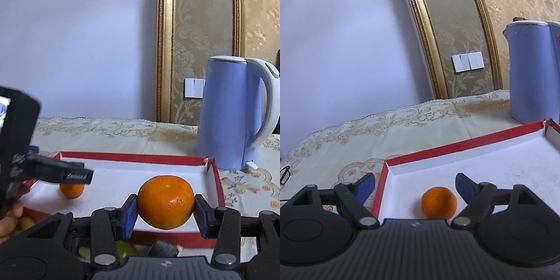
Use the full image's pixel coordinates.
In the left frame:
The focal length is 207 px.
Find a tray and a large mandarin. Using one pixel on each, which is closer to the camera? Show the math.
Tray: pixel (185, 239), depth ≈ 22.1 cm
Large mandarin: pixel (166, 201), depth ≈ 12.3 cm
Compare the depths: 12.3 < 22.1
Closer: large mandarin
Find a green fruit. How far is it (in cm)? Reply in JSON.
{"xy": [124, 250], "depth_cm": 19.6}
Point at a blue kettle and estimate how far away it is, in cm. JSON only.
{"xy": [234, 112], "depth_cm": 37.9}
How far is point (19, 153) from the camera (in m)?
0.14
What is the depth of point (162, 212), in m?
0.12
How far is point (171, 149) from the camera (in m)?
0.51
